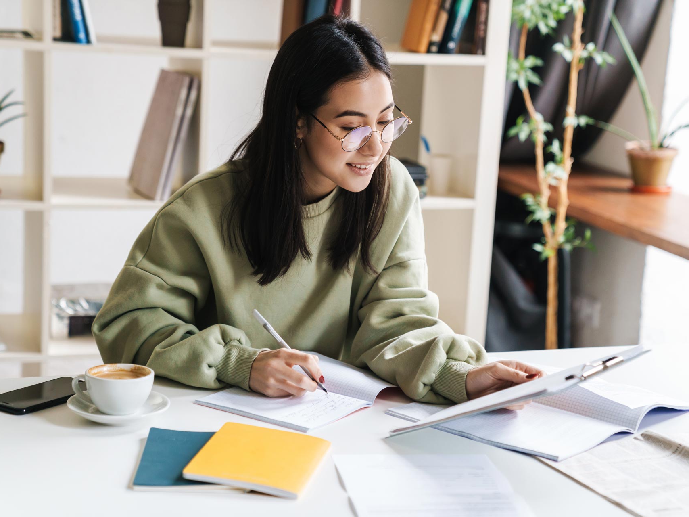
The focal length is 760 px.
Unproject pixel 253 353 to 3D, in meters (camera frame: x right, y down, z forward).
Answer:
(-0.14, 0.15, 1.19)

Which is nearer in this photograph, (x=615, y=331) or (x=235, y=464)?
(x=235, y=464)

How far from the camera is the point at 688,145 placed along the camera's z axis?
10.2 feet

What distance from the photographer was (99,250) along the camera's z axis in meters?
3.13

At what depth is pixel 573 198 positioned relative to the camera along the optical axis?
280 cm

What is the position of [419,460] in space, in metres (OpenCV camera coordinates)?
(0.09, 0.25, 0.96)

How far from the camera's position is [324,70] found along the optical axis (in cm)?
130

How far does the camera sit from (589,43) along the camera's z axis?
9.64 feet

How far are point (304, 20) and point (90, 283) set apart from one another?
1.29 m

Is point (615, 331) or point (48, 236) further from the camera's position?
point (615, 331)

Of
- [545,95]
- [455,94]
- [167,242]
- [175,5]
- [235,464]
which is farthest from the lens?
[545,95]

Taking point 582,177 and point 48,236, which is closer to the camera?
point 48,236

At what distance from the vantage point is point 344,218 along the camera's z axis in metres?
1.46

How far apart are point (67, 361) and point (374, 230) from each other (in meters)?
2.17

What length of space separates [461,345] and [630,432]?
11.5 inches

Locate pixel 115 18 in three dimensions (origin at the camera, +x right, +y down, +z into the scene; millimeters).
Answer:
(-886, -927, 2940)

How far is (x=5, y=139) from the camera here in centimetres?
290

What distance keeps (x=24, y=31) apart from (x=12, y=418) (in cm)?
151

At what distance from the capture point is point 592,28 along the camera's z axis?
10.1 feet

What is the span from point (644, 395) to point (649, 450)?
179 millimetres

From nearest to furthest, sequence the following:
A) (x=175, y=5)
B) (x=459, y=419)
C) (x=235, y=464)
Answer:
(x=235, y=464), (x=459, y=419), (x=175, y=5)

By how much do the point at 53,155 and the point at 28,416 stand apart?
82.9 inches

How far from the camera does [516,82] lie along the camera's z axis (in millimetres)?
3151
